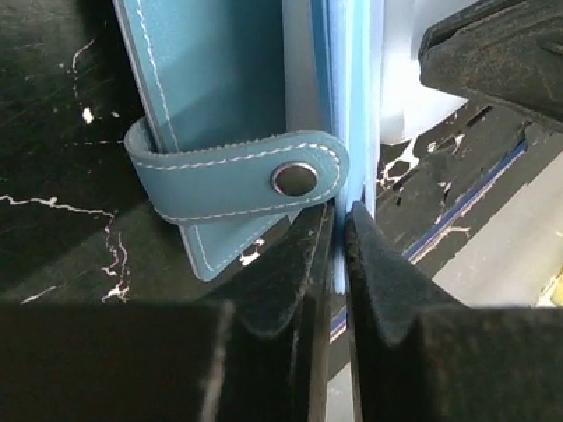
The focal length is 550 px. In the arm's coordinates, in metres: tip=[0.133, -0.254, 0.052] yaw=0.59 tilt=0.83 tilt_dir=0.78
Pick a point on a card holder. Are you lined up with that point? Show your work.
Card holder: at (220, 71)
Spot straight below the gripper: (250, 144)
Error right in the image ≈ -0.013 m
Error up in the image ≈ 0.040 m
Image right, in the arm's axes = (cos(yaw), sin(yaw)) = (cos(0.59), sin(0.59)) = (0.831, 0.556)
Image up, in the arm's axes = (-sin(yaw), cos(yaw)) = (-0.556, 0.831)
Move = error right × image right + error up × image up = -0.013 × (0.831, 0.556) + 0.040 × (-0.556, 0.831) = (-0.033, 0.026) m
Goal = tip + move = (0.133, -0.254) + (-0.033, 0.026) = (0.100, -0.228) m
Length of the move = √((-0.033)² + 0.026²) = 0.042 m
Lined up (within 0.02 m)? 0.042 ≥ 0.02, so no
